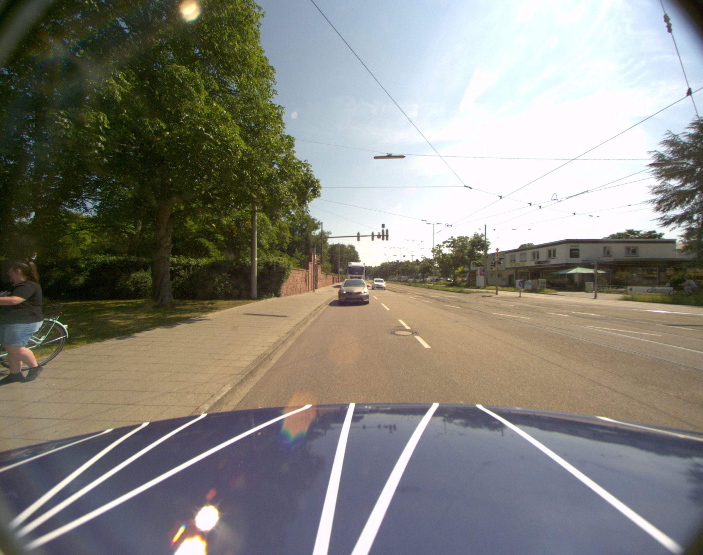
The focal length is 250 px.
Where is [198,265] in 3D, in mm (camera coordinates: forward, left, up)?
(14054, 8794, 863)

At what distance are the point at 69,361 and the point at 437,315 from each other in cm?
1092

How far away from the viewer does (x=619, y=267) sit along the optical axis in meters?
30.5

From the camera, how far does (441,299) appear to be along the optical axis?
2011 centimetres

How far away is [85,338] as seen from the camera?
19.5 ft

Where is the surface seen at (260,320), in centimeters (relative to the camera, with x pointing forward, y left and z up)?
(870, 324, -141)

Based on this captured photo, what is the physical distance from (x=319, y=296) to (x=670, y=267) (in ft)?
126

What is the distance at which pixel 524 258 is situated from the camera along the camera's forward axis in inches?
1669

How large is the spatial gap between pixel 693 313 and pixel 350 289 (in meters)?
16.8

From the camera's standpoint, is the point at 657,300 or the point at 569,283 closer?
the point at 657,300

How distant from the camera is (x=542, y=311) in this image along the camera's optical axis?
504 inches

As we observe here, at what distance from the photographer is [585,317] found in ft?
35.4

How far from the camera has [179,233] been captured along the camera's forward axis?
85.8 feet

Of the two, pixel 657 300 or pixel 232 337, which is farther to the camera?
pixel 657 300

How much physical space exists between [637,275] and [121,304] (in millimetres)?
45786

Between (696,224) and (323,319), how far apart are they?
40.5m

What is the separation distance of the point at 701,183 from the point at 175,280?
135 feet

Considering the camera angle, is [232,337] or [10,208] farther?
[10,208]

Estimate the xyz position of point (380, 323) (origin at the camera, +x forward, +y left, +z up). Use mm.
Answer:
(8903, -977, -1553)

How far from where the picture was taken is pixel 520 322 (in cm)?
961

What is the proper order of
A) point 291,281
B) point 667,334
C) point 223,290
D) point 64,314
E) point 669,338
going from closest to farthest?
point 669,338 < point 667,334 < point 64,314 < point 223,290 < point 291,281

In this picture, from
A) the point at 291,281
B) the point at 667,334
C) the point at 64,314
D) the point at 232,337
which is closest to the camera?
the point at 232,337

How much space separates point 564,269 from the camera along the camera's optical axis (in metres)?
36.5
